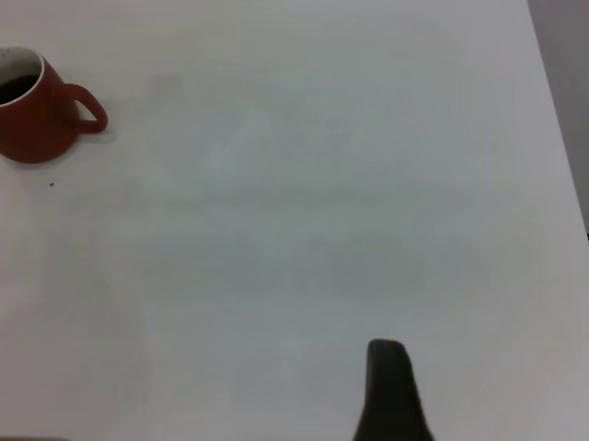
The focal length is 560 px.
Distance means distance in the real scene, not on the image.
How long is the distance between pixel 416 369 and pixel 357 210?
16.2 cm

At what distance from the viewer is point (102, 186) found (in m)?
0.570

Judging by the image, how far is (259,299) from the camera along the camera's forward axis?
1.663 ft

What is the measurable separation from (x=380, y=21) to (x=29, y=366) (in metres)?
0.535

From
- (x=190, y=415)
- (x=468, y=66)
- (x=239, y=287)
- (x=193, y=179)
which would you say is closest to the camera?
(x=190, y=415)

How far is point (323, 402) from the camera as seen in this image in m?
0.461

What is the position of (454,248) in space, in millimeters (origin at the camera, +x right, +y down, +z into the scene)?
(155, 22, 530)

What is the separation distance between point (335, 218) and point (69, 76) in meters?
0.352

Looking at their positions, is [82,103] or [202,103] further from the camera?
[202,103]

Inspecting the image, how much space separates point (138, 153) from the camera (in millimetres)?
590

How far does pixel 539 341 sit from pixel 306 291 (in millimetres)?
205

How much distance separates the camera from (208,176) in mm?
574

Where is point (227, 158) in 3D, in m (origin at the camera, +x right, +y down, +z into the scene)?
(-0.065, -0.070, 0.586)

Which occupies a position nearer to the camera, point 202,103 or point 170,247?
point 170,247

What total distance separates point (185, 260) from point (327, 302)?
0.139 meters

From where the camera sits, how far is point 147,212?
554 mm

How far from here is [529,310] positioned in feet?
1.639

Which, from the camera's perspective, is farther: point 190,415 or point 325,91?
point 325,91

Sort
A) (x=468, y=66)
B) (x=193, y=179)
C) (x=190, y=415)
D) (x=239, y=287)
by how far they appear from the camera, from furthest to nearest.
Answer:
(x=468, y=66) → (x=193, y=179) → (x=239, y=287) → (x=190, y=415)

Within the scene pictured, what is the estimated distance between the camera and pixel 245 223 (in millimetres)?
546

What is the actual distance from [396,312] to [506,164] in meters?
0.204

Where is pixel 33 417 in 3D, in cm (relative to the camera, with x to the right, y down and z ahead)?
(-20.7, 15.7, 45.8)

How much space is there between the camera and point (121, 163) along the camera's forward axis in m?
0.584
